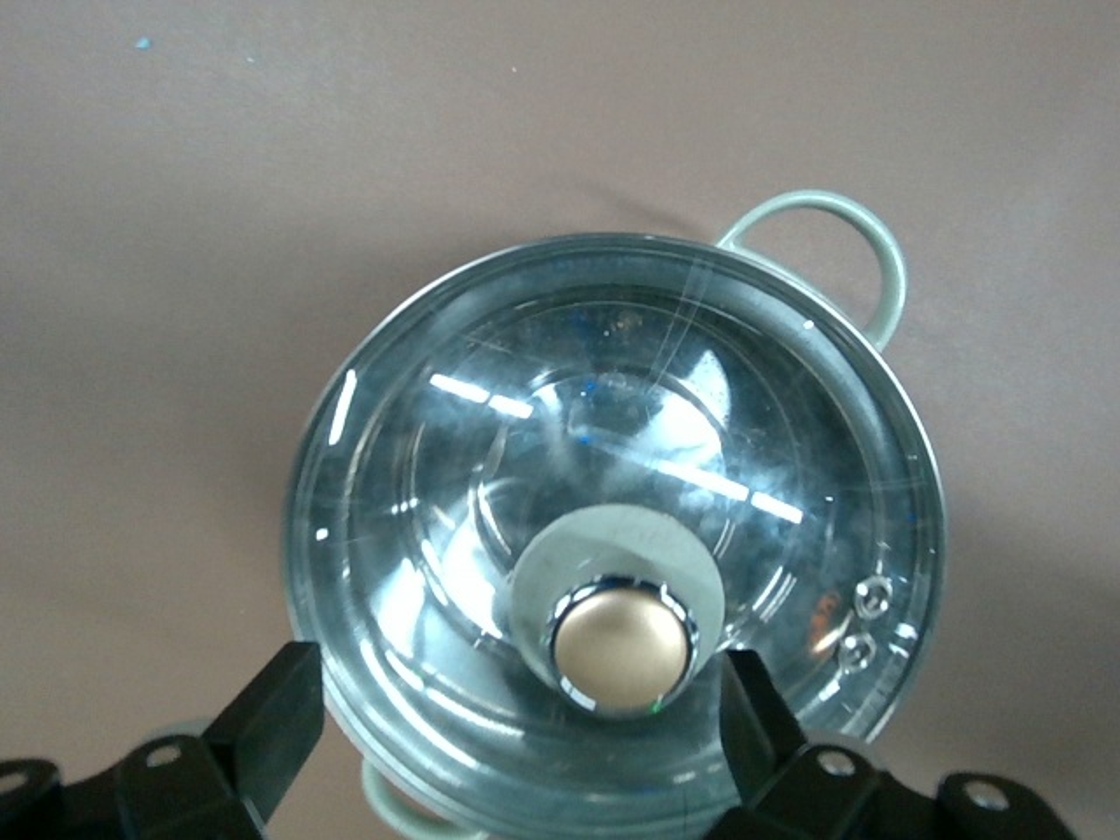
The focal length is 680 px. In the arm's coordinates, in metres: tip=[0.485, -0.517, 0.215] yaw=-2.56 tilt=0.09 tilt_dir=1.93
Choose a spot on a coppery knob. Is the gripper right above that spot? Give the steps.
Coppery knob: at (622, 646)
Going straight down, the gripper lands at: (533, 613)
Offset right in the picture ≈ 0.025 m
Offset up in the picture ≈ -0.003 m
Picture right, in the arm's axes = (cos(yaw), sin(yaw)) = (cos(-2.56), sin(-2.56)) = (-0.836, -0.549)
Picture up, in the arm's axes = (-sin(yaw), cos(yaw)) = (0.549, -0.836)
Move = offset right * picture right + offset up * picture up = 0.025 * (-0.836, -0.549) + (-0.003) * (0.549, -0.836) = (-0.023, -0.011) m
New position = tip + move = (0.485, -0.517) + (-0.023, -0.011) = (0.462, -0.528) m
Distance to move = sqrt((-0.023)^2 + (-0.011)^2) = 0.025 m
Lined up (within 0.02 m)? 0.025 >= 0.02, so no
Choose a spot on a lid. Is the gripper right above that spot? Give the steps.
Lid: at (525, 438)
Going straight down, the gripper lands at: (533, 613)
Offset right in the picture ≈ -0.013 m
Offset up in the picture ≈ 0.026 m
Picture right, in the arm's axes = (cos(yaw), sin(yaw)) = (cos(-2.56), sin(-2.56)) = (-0.836, -0.549)
Picture up, in the arm's axes = (-sin(yaw), cos(yaw)) = (0.549, -0.836)
Move = offset right * picture right + offset up * picture up = -0.013 * (-0.836, -0.549) + 0.026 * (0.549, -0.836) = (0.025, -0.015) m
New position = tip + move = (0.485, -0.517) + (0.025, -0.015) = (0.510, -0.532) m
Distance to move = sqrt(0.025^2 + (-0.015)^2) = 0.029 m
Lined up (within 0.02 m)? 0.029 >= 0.02, so no
